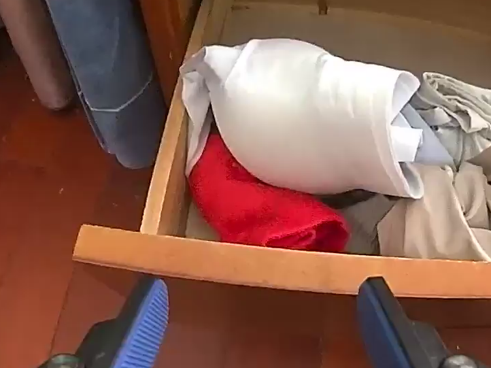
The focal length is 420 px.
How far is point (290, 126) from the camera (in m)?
0.18
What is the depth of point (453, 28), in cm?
38.7
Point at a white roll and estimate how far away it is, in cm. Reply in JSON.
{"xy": [308, 116], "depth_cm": 17.6}
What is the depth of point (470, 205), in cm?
18.7
